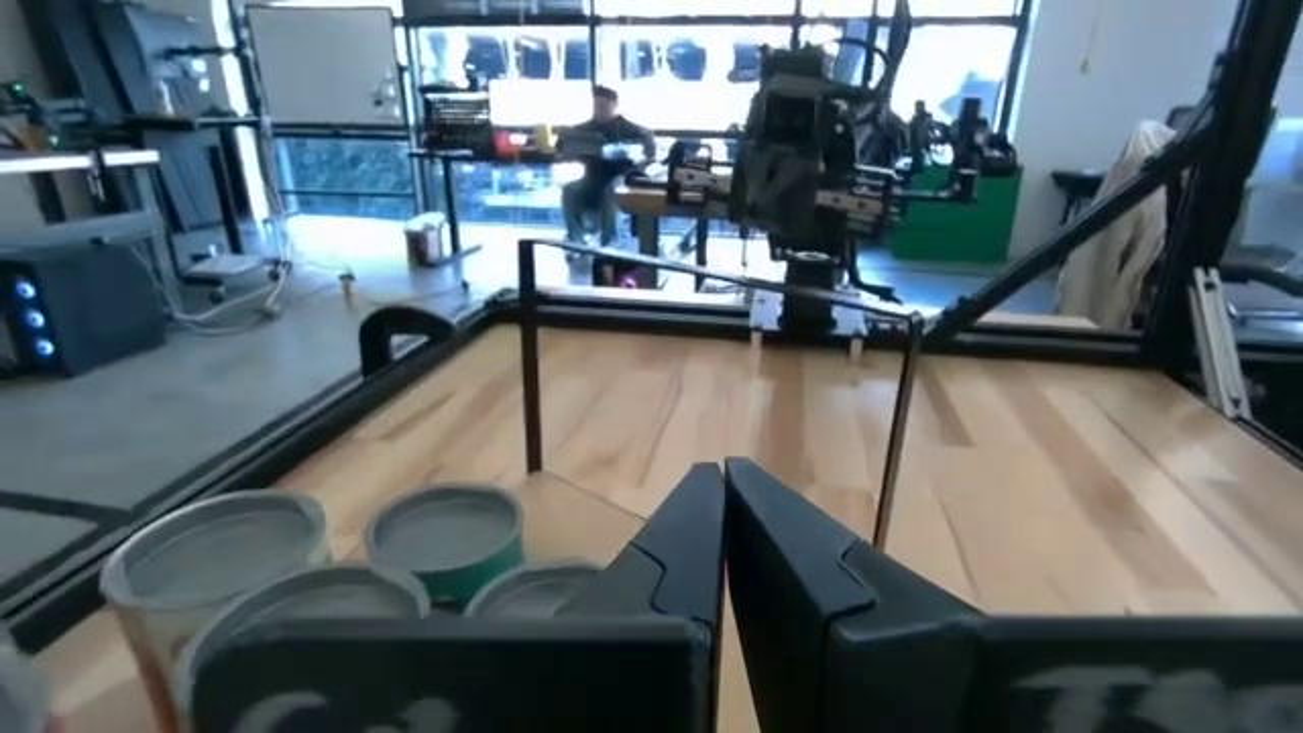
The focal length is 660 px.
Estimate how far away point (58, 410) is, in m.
2.46
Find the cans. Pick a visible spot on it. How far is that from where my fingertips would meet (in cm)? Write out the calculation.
Where the fingertips would meet: at (719, 488), depth ≈ 11.0 cm
Cans: at (440, 534), depth ≈ 28.2 cm
Ahead = object depth − fingertip depth = 28.2 − 11.0 = 17.2 cm
Right of the fingertips ≈ -10.3 cm
Down from the fingertips ≈ 5.0 cm
Straight-line distance = √(ahead² + right² + down²) = √(17.2² + (-10.3)² + 5.0²) = 20.7 cm
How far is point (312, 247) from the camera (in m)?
4.35
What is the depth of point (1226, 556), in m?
0.39
